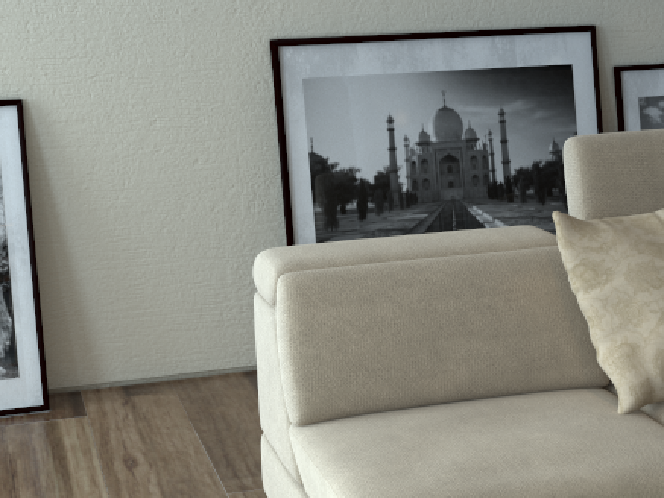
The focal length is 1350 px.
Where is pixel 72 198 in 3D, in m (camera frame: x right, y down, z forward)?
(-0.85, -0.17, 4.44)

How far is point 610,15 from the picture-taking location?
15.7 feet

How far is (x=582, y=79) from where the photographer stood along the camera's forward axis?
4766 mm

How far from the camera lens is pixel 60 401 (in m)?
4.46

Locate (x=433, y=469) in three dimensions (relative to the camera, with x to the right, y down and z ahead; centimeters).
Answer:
(20, 44, 267)

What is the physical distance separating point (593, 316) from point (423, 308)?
387mm

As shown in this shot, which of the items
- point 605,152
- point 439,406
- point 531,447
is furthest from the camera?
point 605,152

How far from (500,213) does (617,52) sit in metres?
0.75

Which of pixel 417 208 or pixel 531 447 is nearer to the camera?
pixel 531 447

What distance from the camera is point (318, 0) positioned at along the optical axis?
4.52 m

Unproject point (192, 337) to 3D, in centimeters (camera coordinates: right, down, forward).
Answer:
(-48, 30, 463)

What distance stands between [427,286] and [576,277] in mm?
342

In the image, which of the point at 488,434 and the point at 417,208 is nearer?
the point at 488,434

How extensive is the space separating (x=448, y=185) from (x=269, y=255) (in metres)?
1.51

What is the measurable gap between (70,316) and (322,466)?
1951mm

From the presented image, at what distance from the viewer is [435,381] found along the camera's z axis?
3042mm

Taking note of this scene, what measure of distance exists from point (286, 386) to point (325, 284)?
25 cm

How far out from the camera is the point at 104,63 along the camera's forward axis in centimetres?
438

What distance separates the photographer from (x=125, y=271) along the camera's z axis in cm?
453

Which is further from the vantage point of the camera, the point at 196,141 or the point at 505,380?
the point at 196,141

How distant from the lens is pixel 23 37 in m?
4.31

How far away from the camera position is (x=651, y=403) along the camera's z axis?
9.79 ft

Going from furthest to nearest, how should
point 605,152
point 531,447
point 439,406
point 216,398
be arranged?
point 216,398 → point 605,152 → point 439,406 → point 531,447
